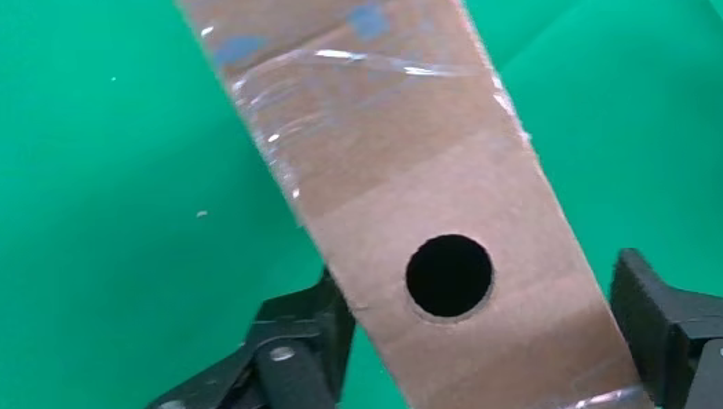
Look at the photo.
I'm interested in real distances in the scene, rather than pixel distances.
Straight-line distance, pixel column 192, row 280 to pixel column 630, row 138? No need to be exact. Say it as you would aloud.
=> two hundred ninety-nine millimetres
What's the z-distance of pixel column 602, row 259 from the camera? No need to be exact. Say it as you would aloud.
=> three hundred ninety-six millimetres
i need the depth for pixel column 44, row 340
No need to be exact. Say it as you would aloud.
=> three hundred fifty-seven millimetres
